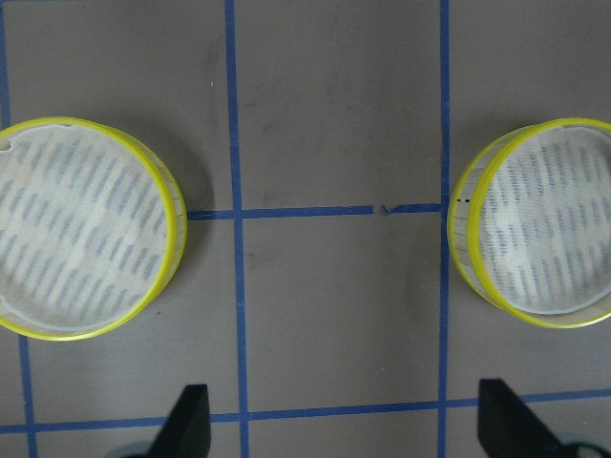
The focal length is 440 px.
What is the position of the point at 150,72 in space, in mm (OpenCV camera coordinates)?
(-174, -166, 475)

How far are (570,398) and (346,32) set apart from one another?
1.689 ft

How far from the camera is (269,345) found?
51.4 cm

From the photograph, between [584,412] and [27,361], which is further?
[584,412]

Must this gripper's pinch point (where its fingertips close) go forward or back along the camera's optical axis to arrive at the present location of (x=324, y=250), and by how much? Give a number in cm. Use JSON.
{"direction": "forward", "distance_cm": 34.7}

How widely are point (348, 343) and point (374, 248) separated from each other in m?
0.116

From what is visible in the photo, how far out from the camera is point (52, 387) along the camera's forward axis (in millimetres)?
501

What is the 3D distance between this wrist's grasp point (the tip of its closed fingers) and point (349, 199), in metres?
0.357

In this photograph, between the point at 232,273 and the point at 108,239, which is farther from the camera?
the point at 232,273

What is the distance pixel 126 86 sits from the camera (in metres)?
0.475

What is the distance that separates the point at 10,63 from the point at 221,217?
10.83 inches

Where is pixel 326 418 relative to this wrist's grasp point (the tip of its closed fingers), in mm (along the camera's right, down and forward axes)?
(7, 170, 367)

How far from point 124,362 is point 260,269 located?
7.39 inches

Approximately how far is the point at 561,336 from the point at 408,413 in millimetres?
210

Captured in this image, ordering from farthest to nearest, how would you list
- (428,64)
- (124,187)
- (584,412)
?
1. (584,412)
2. (428,64)
3. (124,187)

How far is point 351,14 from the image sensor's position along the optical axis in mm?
483

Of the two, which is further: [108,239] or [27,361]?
[27,361]

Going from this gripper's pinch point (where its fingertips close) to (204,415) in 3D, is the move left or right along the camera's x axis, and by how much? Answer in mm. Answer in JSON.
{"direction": "left", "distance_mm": 44}

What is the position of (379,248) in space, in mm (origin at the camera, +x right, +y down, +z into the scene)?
(79, 26, 511)

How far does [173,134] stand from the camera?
48.4 cm

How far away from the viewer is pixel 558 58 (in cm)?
50.1

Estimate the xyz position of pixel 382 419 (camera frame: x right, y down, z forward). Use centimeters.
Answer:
(8.6, 23.3, 53.1)

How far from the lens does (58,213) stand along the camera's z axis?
18.00 inches

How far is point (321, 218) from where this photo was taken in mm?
503

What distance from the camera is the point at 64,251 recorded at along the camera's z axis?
0.461 metres

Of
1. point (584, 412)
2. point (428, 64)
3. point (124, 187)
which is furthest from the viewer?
point (584, 412)

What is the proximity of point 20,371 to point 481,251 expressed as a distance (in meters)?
0.537
